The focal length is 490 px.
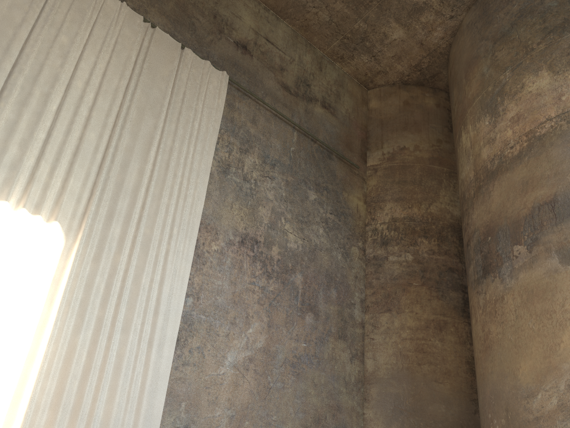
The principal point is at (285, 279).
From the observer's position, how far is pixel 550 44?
8.29 meters

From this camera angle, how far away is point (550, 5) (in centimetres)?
863

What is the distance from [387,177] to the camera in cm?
1115

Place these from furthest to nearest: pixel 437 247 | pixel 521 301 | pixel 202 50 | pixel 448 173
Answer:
pixel 448 173, pixel 437 247, pixel 202 50, pixel 521 301

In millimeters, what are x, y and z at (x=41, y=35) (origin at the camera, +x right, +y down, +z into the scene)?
(-3373, -3380, 6776)

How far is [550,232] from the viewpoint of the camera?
7.05 meters

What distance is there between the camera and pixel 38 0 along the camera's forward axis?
6970 mm

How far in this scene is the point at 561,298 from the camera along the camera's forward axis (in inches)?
259

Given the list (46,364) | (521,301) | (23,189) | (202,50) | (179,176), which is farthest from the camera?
(202,50)

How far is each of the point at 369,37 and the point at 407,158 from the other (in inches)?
116

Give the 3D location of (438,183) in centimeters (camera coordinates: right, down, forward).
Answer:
(346, -218, 1101)

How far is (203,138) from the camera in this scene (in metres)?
8.23

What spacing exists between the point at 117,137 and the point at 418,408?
6675mm

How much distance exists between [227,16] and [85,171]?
5238 millimetres

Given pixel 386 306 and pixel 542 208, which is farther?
pixel 386 306

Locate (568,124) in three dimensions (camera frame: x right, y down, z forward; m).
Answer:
(4.33, -2.38, 7.48)

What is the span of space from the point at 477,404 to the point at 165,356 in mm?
5734

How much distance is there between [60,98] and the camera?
6766 millimetres

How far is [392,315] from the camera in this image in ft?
31.4

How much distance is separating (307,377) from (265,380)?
0.91m

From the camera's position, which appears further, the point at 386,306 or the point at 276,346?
the point at 386,306

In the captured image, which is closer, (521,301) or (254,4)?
(521,301)

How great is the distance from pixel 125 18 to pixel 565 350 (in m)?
8.21
